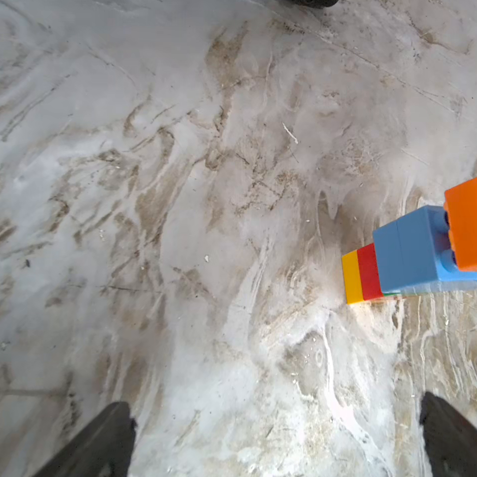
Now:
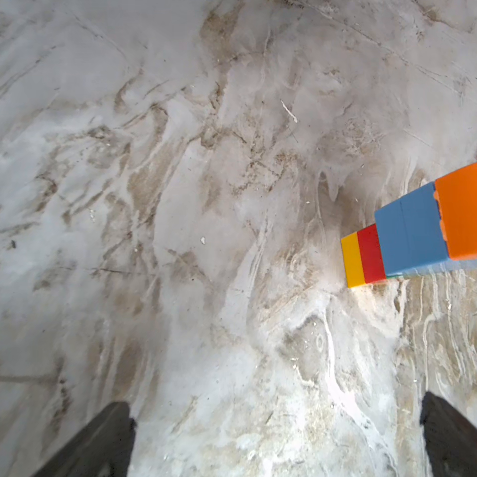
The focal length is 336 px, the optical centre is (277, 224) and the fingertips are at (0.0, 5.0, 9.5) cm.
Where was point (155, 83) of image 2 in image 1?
[162, 107]
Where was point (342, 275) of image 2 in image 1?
[341, 292]
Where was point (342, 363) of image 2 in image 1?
[341, 378]
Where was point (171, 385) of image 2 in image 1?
[175, 399]
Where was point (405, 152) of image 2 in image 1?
[402, 171]
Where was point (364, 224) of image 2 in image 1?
[362, 242]
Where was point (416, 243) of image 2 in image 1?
[413, 260]
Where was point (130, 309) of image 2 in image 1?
[136, 325]
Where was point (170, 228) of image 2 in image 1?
[175, 246]
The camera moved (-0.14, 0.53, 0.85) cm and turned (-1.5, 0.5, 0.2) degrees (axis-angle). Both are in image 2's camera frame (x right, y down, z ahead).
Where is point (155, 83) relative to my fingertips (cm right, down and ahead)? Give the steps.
Same point in image 1: (162, 107)
Lens distortion: small, but non-square pixels can throw off triangulation
Depth by eye ≈ 21.0 cm
Right of the camera ≈ -7.6 cm
Down from the camera ≈ -8.3 cm
Offset = (right, down, depth) - fingertips = (-7.6, -8.3, 21.0) - (0.0, 5.0, 9.5) = (-7.6, -13.3, 11.5) cm
Would the fingertips close on that exact spot? no
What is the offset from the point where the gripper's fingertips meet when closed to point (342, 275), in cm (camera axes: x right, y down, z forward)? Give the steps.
Same point in image 1: (341, 292)
Lens distortion: small
Without the rotation = (341, 292) rotated by (1.5, -0.5, -0.2) degrees = (338, 283)
Parallax in y = 283 - 275 = 8 px, too small to triangulate
Depth by eye ≈ 22.5 cm
Right of the camera ≈ 4.3 cm
Down from the camera ≈ 3.2 cm
Offset = (right, down, depth) - fingertips = (4.3, 3.2, 22.5) - (0.0, 5.0, 9.5) = (4.3, -1.8, 13.0) cm
Would the fingertips close on that exact spot? no
